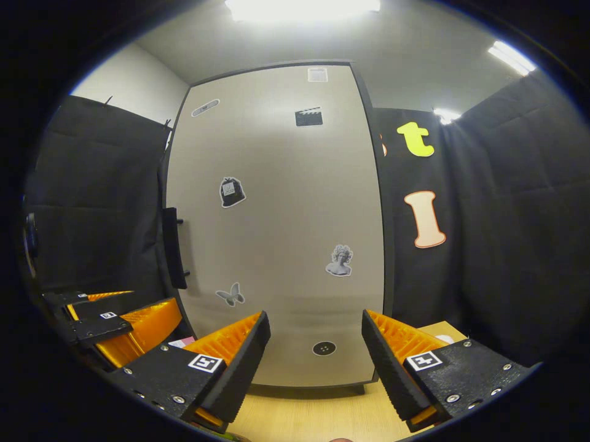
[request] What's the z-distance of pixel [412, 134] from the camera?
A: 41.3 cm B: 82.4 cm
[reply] B
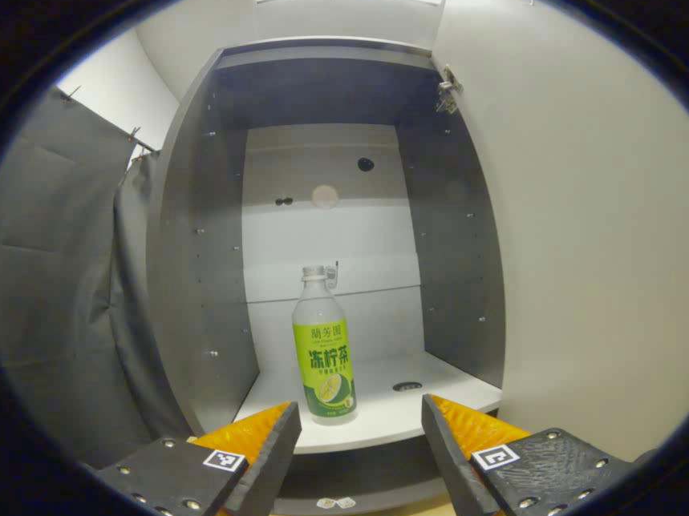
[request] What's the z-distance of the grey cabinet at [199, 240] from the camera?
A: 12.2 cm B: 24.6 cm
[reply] B
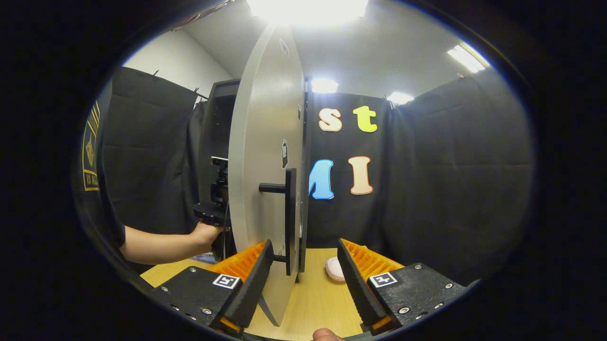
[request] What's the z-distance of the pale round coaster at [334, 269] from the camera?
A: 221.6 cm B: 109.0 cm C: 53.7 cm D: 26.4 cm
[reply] C
